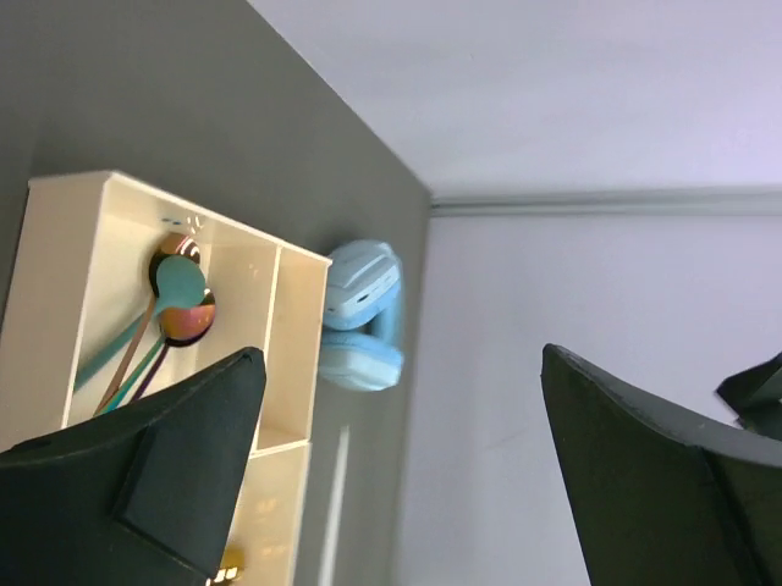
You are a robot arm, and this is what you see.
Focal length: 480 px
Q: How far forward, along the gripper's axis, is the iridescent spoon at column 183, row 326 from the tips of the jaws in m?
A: 0.127
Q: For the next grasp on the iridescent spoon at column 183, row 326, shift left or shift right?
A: left
